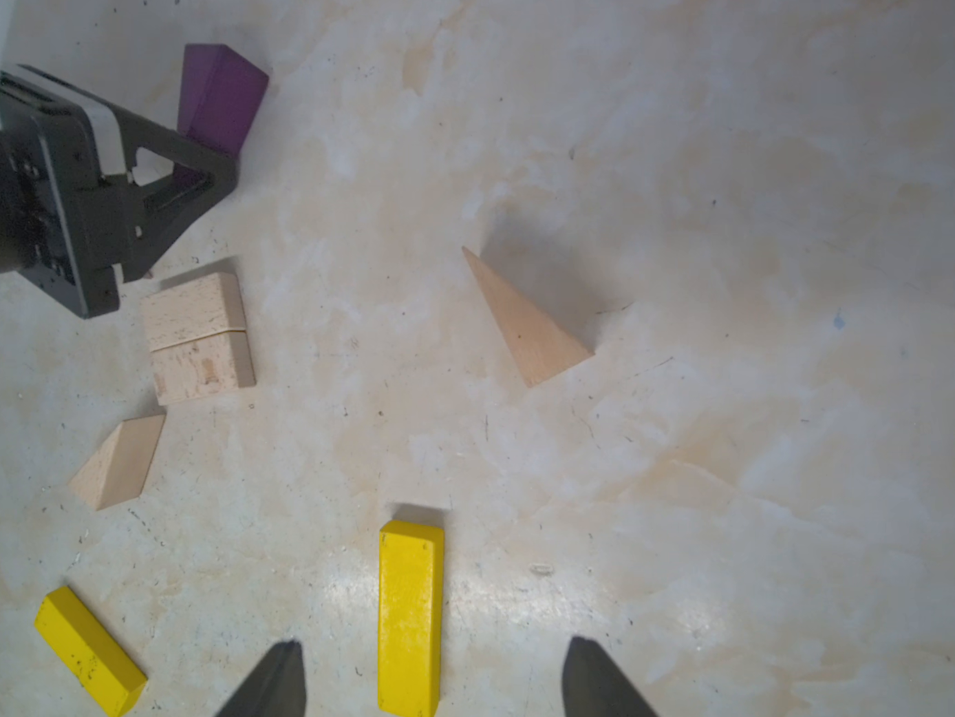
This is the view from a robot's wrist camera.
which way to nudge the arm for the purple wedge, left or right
The lateral correction needed for the purple wedge is to the left.
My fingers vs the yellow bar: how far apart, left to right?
Seen from the wrist camera, the yellow bar is offset from the fingertips by 1.5 cm to the left.
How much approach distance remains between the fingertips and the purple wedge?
The forward offset of the purple wedge from the gripper's fingertips along the gripper's pointing direction is 19.5 cm.
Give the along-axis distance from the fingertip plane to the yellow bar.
Counting only the direction the gripper points, the yellow bar is ahead of the jaw tips by 8.8 cm.
